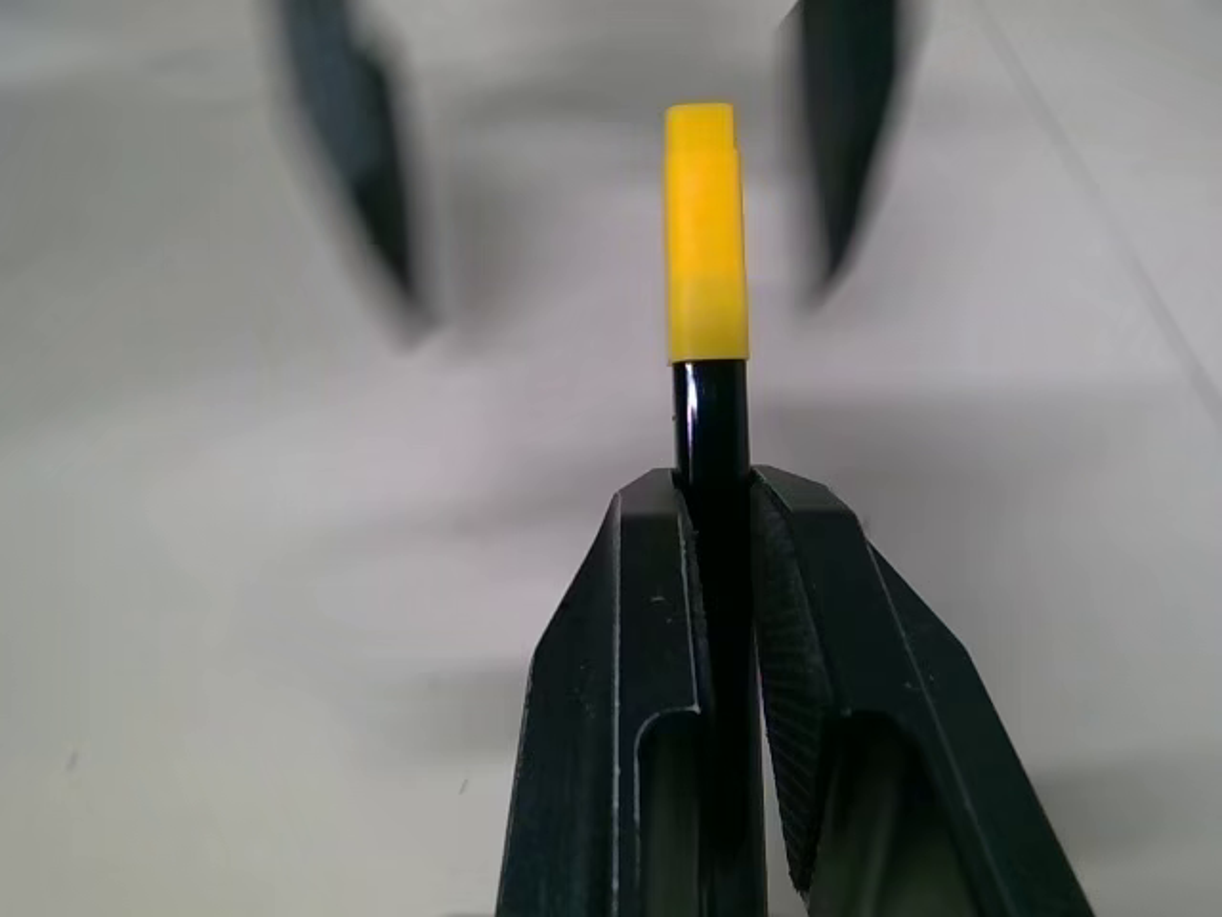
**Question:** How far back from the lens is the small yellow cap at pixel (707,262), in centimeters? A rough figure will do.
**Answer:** 9

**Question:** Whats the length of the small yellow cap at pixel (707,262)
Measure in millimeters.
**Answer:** 34

